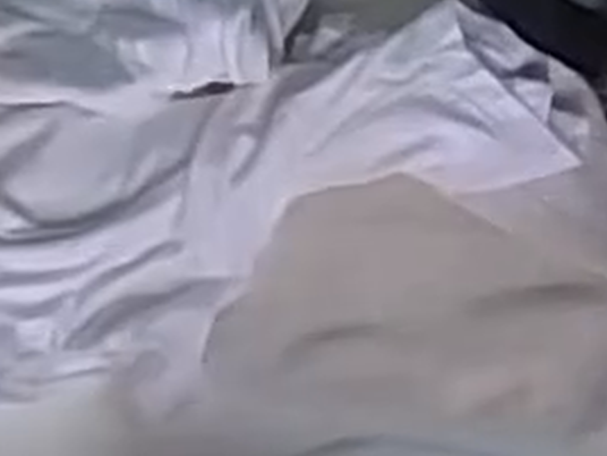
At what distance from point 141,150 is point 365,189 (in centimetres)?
10.8

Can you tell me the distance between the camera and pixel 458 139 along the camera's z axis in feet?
2.413

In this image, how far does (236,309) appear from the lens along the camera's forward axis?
742 millimetres

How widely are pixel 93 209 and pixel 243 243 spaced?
7.1 cm

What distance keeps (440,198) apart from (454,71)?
63 mm

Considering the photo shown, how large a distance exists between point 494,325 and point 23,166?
23.7cm

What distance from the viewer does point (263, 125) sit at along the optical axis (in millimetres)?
735

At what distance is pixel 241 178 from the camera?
738 mm

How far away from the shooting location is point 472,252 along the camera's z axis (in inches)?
29.39

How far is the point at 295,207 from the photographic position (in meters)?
0.750

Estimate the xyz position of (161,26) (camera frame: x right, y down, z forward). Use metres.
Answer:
(-0.065, -0.094, 0.731)

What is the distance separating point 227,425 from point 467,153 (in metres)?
0.173

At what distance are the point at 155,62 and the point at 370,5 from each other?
0.385ft

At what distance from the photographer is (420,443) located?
0.727 m

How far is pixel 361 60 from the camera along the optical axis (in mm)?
738

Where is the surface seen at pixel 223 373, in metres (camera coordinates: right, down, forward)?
(-0.037, 0.068, 0.736)

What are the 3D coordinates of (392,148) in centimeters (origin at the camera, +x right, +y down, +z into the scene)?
(4.3, -3.8, 73.8)

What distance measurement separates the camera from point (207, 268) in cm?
75.1
